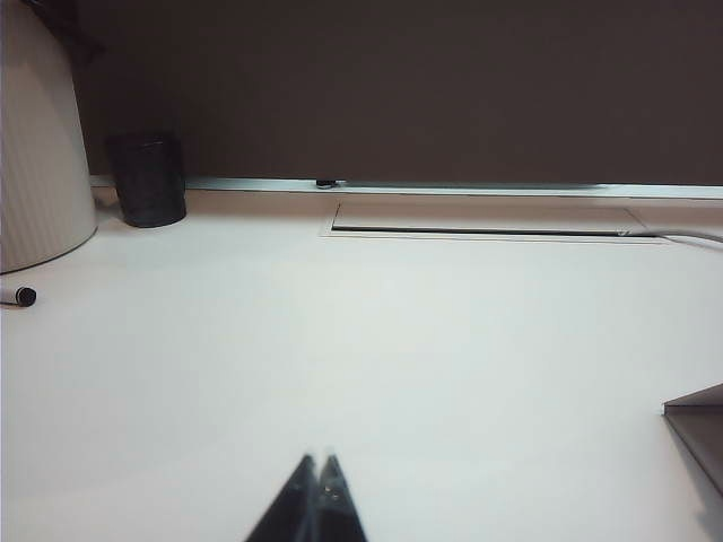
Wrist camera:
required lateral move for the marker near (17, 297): Left
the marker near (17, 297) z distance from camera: 44 cm
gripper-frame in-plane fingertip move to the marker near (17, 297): 29 cm to the left / 15 cm down
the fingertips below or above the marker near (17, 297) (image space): Below
